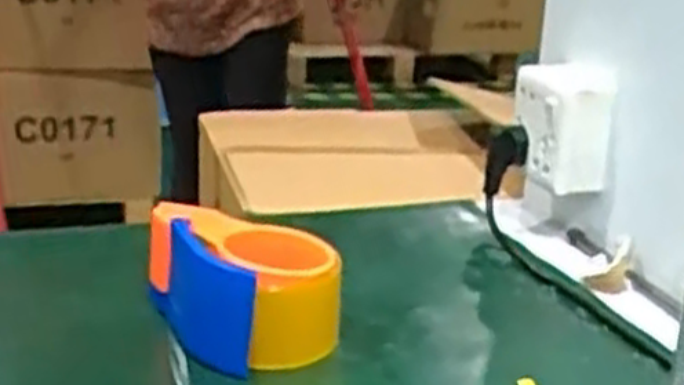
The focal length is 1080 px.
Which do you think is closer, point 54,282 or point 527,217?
point 54,282

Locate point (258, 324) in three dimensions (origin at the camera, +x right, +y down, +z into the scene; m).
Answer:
(-0.053, 0.085, 0.683)

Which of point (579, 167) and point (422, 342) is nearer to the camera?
point (422, 342)

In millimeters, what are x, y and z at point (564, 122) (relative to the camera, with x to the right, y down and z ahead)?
(174, -54, 878)

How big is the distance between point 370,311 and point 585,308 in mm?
156

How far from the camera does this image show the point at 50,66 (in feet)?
8.481

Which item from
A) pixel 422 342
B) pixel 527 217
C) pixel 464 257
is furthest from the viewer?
pixel 527 217

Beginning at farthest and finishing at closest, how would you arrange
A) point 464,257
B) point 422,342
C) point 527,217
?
point 527,217, point 464,257, point 422,342

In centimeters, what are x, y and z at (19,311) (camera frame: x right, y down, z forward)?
(-23.6, 8.6, 76.6)

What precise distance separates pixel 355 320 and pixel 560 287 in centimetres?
17.4

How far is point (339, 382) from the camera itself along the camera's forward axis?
2.278 feet

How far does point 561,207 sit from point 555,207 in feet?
0.084

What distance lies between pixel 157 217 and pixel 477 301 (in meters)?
0.252

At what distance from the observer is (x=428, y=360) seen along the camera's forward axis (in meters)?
0.732

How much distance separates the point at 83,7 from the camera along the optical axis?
2493 millimetres

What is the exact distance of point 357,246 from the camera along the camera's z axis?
2.933ft

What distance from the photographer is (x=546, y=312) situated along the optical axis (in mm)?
793

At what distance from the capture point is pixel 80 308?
0.777 metres

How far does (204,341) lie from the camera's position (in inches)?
28.29

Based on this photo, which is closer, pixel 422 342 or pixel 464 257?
pixel 422 342

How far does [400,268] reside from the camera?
2.853 ft

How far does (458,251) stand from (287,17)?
1126 mm

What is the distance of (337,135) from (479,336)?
51.3 cm
